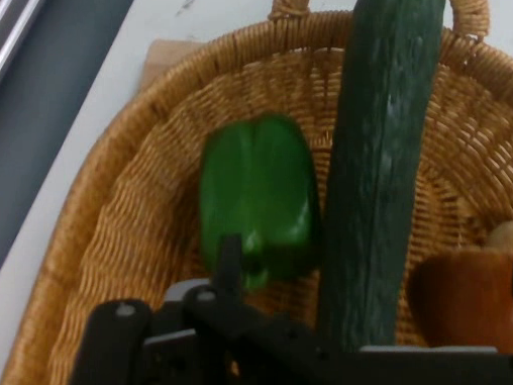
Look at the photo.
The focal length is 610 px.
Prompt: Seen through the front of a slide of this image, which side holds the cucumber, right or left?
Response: right

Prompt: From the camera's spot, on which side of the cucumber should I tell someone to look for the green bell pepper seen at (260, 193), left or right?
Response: left

